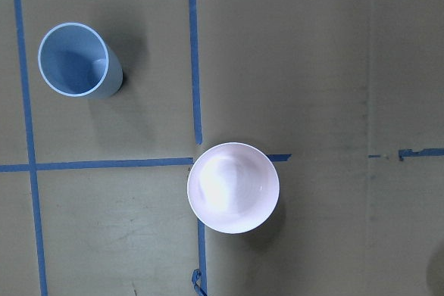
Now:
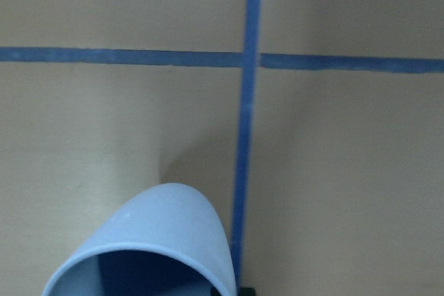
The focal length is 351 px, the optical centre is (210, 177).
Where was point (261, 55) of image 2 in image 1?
out of view
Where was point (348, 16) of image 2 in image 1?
out of view
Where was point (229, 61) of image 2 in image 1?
out of view
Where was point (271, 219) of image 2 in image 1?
[213, 71]
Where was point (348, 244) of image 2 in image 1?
[258, 83]
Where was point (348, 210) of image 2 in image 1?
[255, 62]
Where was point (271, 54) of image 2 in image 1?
out of view
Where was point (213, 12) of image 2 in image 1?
out of view
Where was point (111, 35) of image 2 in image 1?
out of view
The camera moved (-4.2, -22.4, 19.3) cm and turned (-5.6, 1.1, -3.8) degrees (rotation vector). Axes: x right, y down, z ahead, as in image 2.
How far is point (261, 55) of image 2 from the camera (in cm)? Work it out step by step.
In image 1: out of view, so can't triangulate
Estimated depth ~ 24.5 cm
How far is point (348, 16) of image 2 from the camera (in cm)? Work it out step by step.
In image 1: out of view, so can't triangulate
Estimated depth ~ 23.8 cm
